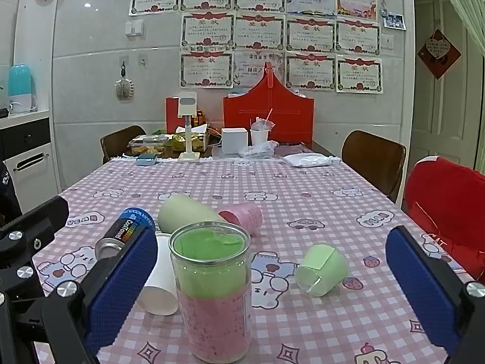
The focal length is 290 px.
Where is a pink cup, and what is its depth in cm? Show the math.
Position in the image: (244, 214)
Opposite edges: (228, 205), (261, 224)
Size in the image = sqrt((261 - 228)^2 + (224 - 205)^2) = 38 px
Actual size: about 6.7 cm
Depth = focal length * actual size / size in the image = 290 * 6.7 / 38 = 51.1 cm
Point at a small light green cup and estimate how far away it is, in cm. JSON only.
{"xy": [323, 268], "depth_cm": 33.0}
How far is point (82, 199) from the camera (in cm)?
60.4
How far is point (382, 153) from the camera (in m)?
1.016
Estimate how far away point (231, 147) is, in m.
1.131
